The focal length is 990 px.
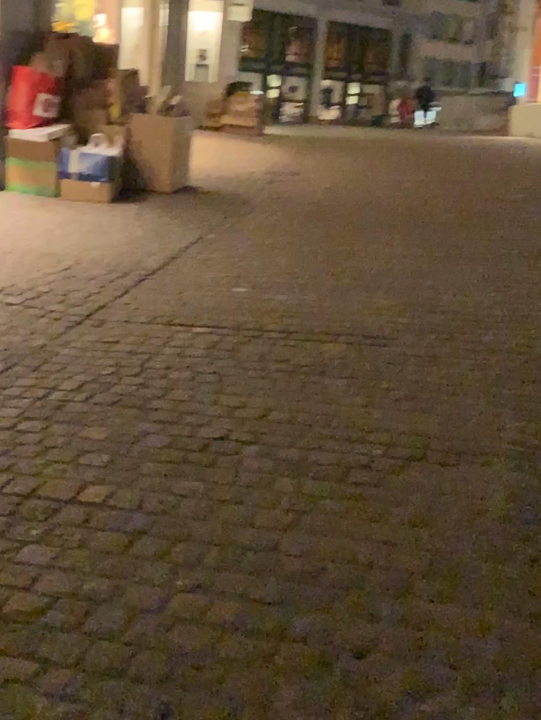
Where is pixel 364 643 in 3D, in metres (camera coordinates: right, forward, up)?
(0.20, 2.17, -0.60)

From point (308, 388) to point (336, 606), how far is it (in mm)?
1398

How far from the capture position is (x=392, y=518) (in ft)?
8.83

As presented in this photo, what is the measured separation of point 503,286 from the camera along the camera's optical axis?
497 cm

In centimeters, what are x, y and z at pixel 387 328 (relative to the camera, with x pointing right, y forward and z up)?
(51, 432, 14)

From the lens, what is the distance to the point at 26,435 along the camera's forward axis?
10.5ft

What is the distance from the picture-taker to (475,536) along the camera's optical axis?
2601 mm

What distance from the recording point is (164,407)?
3.45m

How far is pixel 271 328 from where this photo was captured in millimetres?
4314

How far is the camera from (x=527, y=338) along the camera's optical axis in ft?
13.7

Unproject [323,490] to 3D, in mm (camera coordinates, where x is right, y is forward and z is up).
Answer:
(146, 2851, -366)

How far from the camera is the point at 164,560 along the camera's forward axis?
2485mm

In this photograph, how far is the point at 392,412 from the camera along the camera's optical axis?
134 inches
